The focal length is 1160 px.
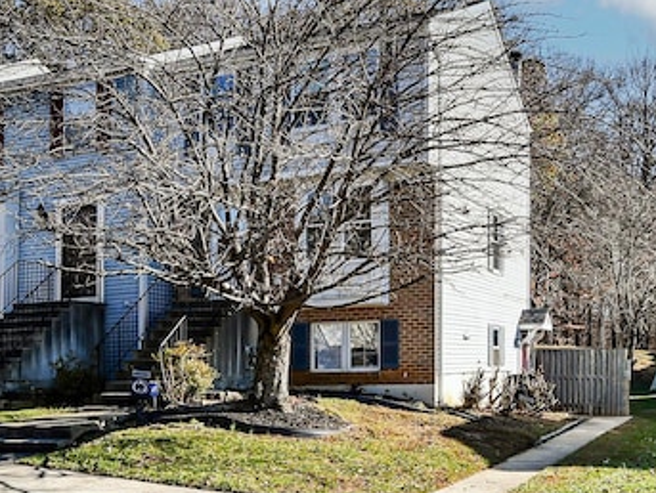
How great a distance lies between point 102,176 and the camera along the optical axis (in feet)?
48.8

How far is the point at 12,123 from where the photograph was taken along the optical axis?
15.6m

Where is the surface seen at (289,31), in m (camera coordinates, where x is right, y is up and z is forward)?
(-0.49, 2.77, 14.80)

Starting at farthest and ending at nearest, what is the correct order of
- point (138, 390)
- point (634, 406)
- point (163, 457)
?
point (634, 406) > point (138, 390) > point (163, 457)

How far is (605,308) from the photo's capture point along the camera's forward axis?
4102 centimetres

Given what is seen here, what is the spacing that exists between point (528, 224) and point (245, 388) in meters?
7.81

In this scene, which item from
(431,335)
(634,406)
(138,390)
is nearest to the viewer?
(138,390)

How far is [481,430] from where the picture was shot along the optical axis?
18.3 m

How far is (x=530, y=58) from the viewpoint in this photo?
15.3 m

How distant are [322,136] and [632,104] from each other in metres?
34.5

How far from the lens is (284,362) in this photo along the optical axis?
16.3m

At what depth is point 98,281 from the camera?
24.2 meters

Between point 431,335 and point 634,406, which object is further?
point 634,406

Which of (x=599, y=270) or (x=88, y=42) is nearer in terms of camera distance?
(x=88, y=42)

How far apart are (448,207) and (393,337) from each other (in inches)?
176

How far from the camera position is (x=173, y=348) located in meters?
19.9

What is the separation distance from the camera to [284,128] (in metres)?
15.0

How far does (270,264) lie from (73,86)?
375 cm

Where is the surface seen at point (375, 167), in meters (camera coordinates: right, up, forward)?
(0.63, 1.04, 15.21)

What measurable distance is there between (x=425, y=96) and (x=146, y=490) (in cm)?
579

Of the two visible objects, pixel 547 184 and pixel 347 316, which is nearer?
pixel 547 184

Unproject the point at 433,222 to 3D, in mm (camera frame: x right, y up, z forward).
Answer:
(1501, 344, 16557)

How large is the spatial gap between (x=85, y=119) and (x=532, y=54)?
609 cm
